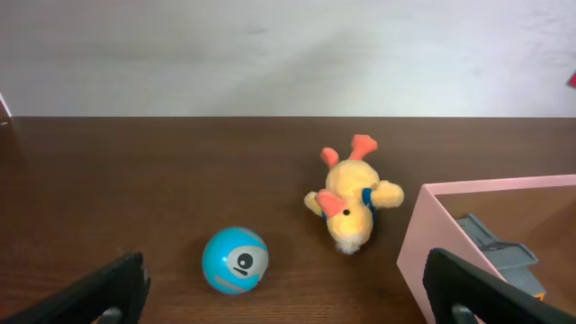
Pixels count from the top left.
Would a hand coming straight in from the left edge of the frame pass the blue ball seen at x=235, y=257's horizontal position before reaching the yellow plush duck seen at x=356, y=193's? yes
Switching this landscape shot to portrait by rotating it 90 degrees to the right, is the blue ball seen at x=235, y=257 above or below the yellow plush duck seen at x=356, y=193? above
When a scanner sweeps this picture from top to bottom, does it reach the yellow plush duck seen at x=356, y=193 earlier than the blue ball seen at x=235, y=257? yes
